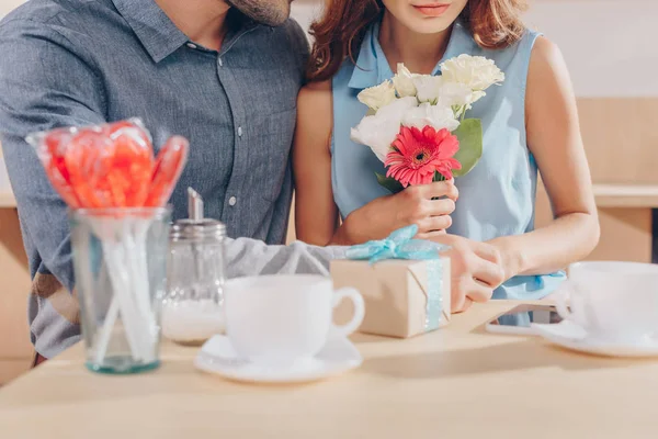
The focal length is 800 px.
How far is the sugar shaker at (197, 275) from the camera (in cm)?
89.1
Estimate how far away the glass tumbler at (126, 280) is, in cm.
75.3
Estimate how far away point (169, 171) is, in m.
0.752
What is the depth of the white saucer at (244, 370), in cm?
76.3
